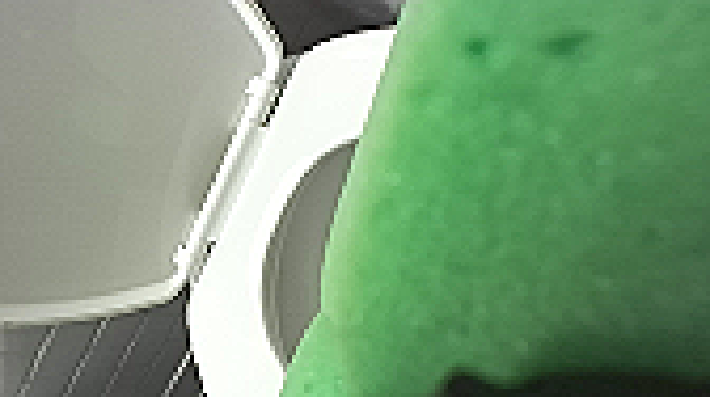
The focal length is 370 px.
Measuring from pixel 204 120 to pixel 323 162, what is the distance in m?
0.124

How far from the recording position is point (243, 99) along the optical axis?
0.364 meters

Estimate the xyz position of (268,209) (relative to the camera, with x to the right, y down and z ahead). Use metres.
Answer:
(-0.072, 0.007, 0.347)

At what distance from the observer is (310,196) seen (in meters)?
0.369

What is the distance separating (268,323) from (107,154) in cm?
20.5

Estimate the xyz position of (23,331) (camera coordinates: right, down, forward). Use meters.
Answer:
(-0.557, 0.225, 0.634)

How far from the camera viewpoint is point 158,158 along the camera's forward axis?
0.344 metres

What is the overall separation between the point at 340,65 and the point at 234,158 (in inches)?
5.31

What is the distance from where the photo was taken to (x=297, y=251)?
410 mm

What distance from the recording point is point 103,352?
2.496ft

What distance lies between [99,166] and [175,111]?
0.081 m

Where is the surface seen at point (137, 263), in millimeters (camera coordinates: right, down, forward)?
(-205, 61, 363)

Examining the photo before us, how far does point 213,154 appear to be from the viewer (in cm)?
36.7

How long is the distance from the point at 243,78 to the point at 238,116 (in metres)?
0.037

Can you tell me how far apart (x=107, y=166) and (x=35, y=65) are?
0.090 metres

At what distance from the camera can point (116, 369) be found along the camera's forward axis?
0.806 m

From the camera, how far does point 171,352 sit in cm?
87.6

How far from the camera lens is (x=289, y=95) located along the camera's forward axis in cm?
35.4
